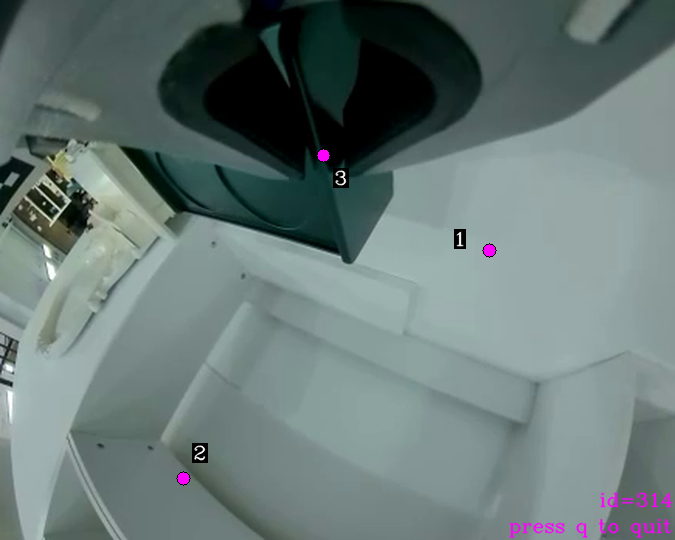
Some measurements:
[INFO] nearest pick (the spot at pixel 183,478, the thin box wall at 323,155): the thin box wall at 323,155
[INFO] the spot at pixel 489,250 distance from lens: 19 centimeters
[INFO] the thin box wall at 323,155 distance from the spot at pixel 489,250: 17 centimeters
